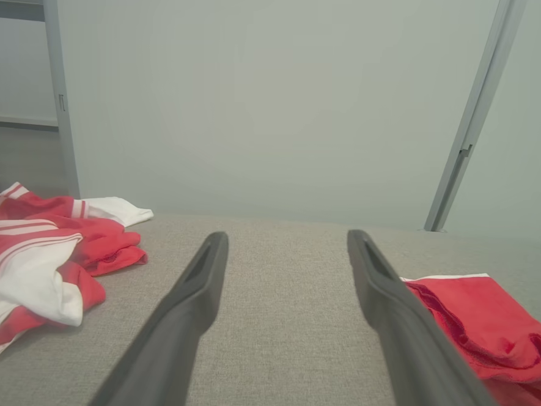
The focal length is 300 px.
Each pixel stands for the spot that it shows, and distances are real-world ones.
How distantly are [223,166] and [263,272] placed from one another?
0.470 metres

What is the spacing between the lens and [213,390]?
0.220 metres

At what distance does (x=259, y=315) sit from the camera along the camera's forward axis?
11.40 inches

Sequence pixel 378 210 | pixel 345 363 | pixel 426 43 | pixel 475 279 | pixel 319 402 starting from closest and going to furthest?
pixel 319 402 < pixel 345 363 < pixel 475 279 < pixel 426 43 < pixel 378 210

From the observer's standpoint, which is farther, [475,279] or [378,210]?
[378,210]

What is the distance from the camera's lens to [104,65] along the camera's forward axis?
26.88 inches

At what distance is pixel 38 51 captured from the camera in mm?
2338

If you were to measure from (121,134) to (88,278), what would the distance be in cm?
52.4

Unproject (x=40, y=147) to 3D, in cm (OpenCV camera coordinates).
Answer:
(-157.4, -37.8, 215.3)

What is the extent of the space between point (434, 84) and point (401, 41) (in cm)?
13.6

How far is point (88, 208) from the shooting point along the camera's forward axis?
0.391 m

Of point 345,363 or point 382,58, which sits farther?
point 382,58

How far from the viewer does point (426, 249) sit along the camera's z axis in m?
0.464

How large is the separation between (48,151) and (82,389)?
234.5 cm

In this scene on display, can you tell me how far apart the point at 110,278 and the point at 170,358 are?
308 mm

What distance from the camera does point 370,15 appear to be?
668 millimetres

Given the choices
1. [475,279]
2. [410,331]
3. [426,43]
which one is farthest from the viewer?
[426,43]

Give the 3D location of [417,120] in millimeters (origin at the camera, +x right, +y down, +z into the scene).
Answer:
(379, -212, 759)

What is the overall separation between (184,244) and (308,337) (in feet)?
0.706

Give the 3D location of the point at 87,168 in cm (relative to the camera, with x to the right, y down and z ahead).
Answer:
(-44.7, -8.4, 76.6)

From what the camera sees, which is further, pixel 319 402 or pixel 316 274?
pixel 316 274

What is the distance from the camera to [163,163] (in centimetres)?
76.9

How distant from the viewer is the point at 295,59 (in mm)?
695
